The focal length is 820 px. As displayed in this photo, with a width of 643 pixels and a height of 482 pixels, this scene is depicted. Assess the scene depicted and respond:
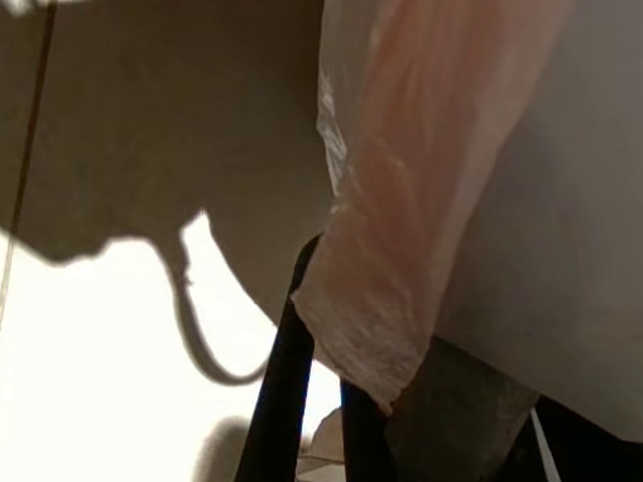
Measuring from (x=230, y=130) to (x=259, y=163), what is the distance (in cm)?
1.8

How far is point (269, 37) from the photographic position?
0.329m

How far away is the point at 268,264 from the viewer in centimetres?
35.5

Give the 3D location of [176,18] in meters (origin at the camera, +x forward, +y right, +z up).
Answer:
(0.324, -0.057, 0.087)

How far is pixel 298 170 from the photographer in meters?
0.345

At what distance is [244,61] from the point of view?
33.1cm

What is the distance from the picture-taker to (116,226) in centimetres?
34.4

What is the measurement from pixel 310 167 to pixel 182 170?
5.3 cm

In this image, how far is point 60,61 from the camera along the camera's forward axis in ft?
1.064

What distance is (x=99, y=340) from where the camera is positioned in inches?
14.07

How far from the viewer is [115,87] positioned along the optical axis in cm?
32.9

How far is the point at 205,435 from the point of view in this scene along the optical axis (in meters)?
0.375

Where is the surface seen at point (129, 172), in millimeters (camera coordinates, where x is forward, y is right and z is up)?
(339, -79, 28)

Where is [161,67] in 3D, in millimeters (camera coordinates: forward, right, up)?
(329, -64, 69)

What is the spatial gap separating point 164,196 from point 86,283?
0.051 m
